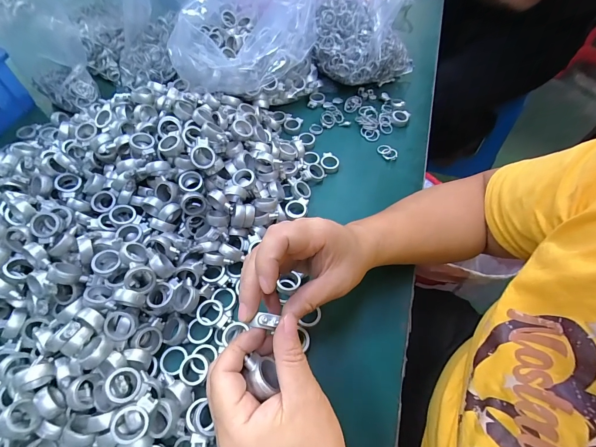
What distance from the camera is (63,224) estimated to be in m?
0.306

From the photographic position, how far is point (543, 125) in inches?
64.16

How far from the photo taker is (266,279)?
20.1 centimetres

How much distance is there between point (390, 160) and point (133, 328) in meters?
0.367

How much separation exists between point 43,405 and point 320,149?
391 mm

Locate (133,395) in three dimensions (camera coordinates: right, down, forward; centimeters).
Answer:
(-12.9, 13.5, 23.8)

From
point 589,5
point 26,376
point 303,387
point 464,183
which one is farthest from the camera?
point 589,5

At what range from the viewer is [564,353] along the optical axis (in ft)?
0.640

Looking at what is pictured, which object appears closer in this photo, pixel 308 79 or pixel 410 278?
pixel 410 278

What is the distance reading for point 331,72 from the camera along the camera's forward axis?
474 millimetres

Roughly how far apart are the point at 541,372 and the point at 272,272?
0.191m

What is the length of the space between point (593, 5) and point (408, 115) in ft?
1.984

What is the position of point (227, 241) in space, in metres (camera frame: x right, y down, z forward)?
(-0.078, 0.020, 0.333)

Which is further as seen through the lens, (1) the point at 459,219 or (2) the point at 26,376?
(1) the point at 459,219

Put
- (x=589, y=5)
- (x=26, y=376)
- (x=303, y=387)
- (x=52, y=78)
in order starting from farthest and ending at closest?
(x=589, y=5), (x=52, y=78), (x=26, y=376), (x=303, y=387)

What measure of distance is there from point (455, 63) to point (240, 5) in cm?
57.1

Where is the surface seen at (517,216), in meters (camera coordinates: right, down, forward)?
(0.200, -0.006, 0.276)

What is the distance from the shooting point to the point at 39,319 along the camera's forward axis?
283 mm

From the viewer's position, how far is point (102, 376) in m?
0.256

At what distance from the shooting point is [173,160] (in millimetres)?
333

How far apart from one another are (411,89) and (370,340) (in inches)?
16.43

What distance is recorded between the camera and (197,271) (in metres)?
0.309

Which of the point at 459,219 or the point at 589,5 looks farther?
the point at 589,5
